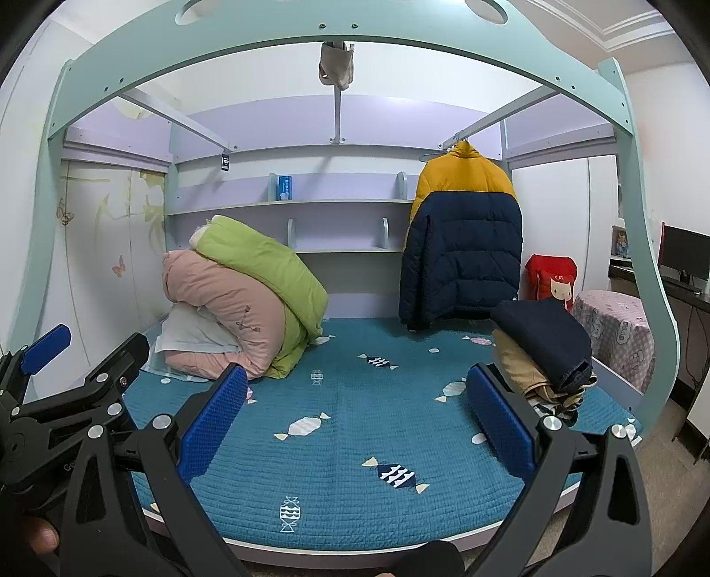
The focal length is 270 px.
Guess how far the yellow-navy puffer jacket at 460,240 is from the lens. Measure in inches. Leave out the unit. 43.4
Camera-to-teal mattress at 355,444 range in inches? Leave out the unit. 24.8
Tell me how far it is between the yellow-navy puffer jacket at 460,240 and pixel 236,212. Measure in inches. Leave out the unit. 43.7
From this vantage point, how far off is pixel 245,81 in inches? Leave out the unit. 43.9
Check whether the distance from the camera to pixel 420,216 exceeds 100 in. Write 1 for yes and 0 for no. 0
